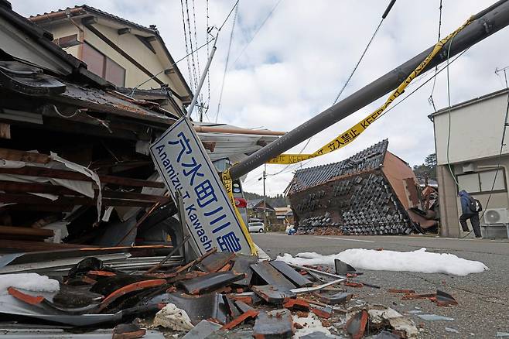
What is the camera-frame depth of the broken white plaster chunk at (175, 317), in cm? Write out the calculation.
Edge pixels: (153, 318), (194, 326)
Actual span across the view ~ 24.5 cm
Span in the image = sqrt((194 - 153)**2 + (326 - 318)**2) = 42 px
Focal length ~ 330 px
Distance from the camera = focal length * actual span / span in the image = 330 * 24.5 / 42 = 192.5 cm
